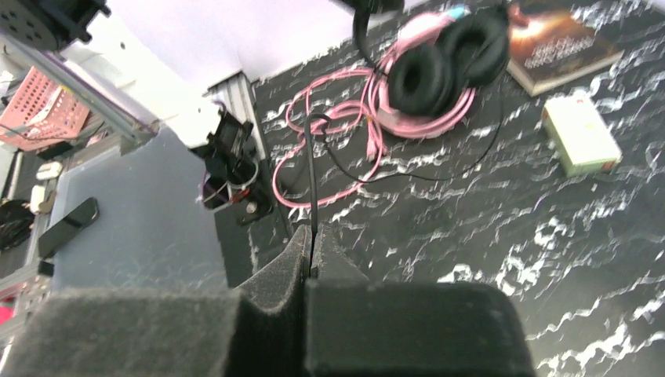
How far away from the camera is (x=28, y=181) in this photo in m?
2.19

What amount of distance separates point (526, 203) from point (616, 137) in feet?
0.53

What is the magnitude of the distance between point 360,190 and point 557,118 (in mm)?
304

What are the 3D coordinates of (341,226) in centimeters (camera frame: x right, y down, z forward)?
(1.3, 5.4, 53.6)

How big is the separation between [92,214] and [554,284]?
0.85 metres

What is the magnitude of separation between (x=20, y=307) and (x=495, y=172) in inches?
35.34

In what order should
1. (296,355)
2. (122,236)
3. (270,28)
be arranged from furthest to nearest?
1. (270,28)
2. (122,236)
3. (296,355)

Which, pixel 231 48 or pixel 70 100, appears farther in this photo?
pixel 70 100

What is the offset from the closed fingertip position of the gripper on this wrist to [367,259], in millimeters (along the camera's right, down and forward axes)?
(58, 80, 346)

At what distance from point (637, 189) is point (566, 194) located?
0.258 feet

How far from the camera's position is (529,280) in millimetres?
417

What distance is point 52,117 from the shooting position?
0.81 metres

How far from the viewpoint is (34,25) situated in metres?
0.34

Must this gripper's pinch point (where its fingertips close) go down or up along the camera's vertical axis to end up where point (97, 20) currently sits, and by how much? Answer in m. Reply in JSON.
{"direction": "up", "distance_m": 0.212}

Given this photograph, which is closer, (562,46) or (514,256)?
(514,256)

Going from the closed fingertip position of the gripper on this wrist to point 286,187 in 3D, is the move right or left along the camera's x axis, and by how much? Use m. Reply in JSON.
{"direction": "left", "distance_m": 0.075}

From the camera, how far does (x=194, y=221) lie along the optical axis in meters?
0.64

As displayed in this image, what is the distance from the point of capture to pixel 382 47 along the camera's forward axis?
2.355ft

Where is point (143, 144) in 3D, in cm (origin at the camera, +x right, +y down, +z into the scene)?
(-45.8, -11.3, 81.4)

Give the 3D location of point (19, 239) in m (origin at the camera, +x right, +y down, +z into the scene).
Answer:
(-1.822, 0.273, 1.952)

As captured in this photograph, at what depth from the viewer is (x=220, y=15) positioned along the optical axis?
70.8 cm

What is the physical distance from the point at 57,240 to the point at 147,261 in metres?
0.26

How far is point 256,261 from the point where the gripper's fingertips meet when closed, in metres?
0.43

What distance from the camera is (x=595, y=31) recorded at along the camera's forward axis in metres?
0.57

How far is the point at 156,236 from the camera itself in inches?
25.60

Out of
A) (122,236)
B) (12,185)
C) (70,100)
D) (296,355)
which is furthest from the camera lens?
(12,185)

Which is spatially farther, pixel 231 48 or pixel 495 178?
pixel 231 48
